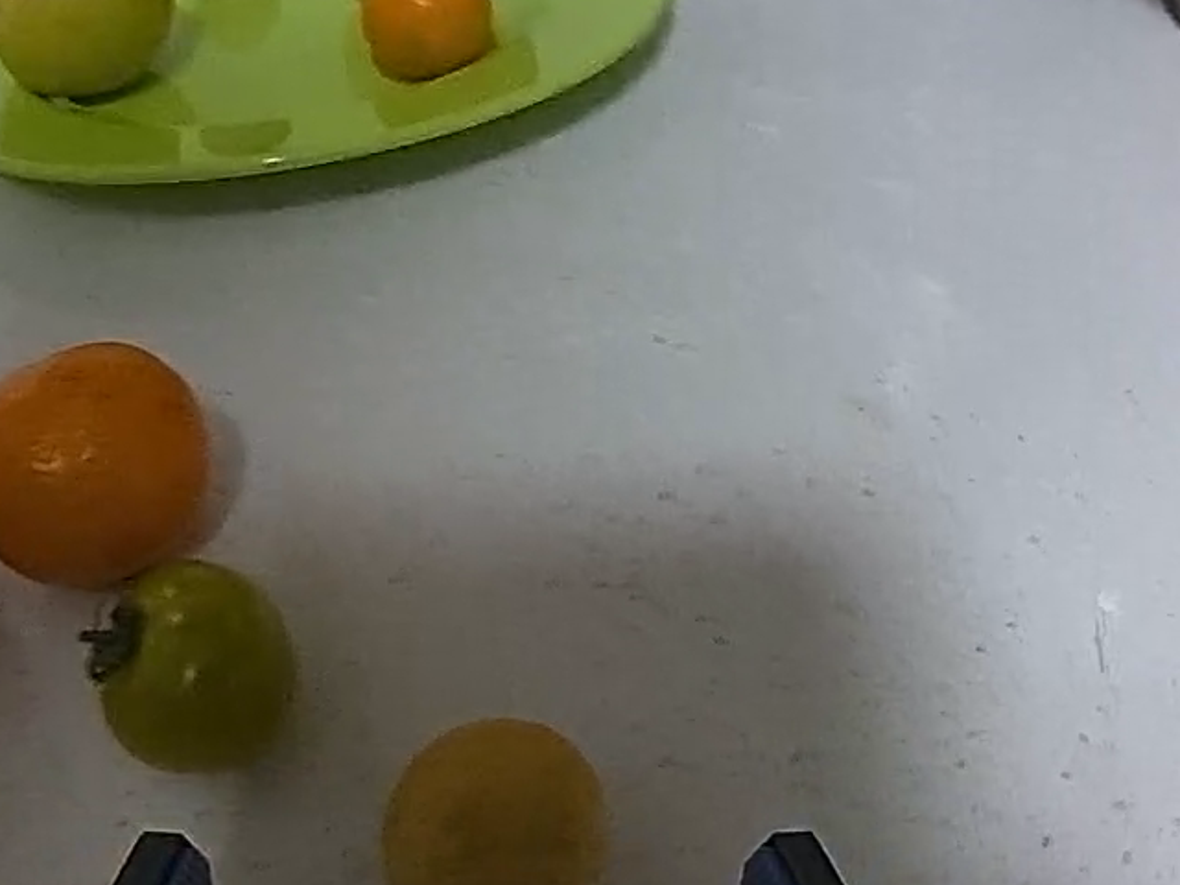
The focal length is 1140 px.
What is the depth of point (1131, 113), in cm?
26.7
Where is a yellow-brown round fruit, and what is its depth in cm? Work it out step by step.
Pixel: (495, 839)
Opposite edges: (382, 829), (605, 829)
Apparent size = 605 - 382 = 223 px
True size: about 2.7 cm
Distance = focal length * true size / apparent size = 1140 * 2.7 / 223 = 13.8 cm
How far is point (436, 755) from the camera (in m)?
0.136
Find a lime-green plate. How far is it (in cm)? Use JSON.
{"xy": [259, 82], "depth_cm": 27.1}
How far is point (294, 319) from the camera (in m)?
0.217
